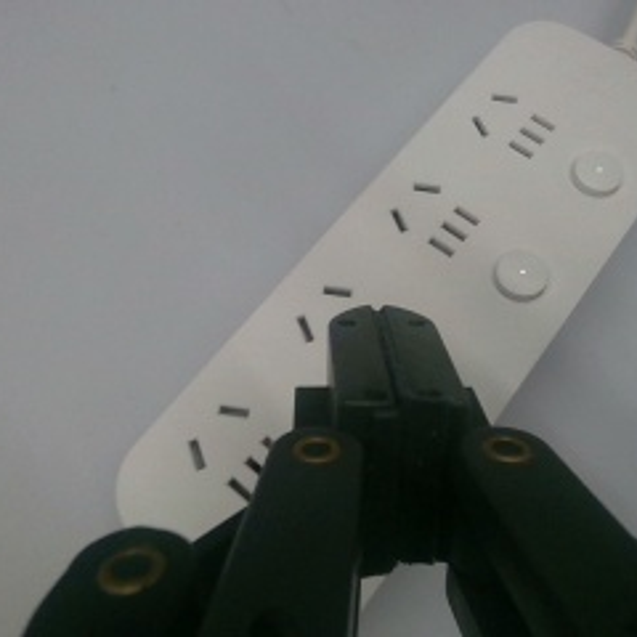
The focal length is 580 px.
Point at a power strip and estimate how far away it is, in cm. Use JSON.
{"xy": [473, 240], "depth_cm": 15.7}
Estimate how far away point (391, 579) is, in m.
0.155
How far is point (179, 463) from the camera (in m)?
0.135
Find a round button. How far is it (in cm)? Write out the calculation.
Pixel: (521, 269)
Edges: (495, 276), (548, 276)
Apparent size = 548 - 495 = 53 px
Real size ≈ 1.4 cm
Distance from the camera = focal length × real size / apparent size = 580 × 1.4 / 53 = 15.3 cm
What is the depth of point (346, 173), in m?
0.199
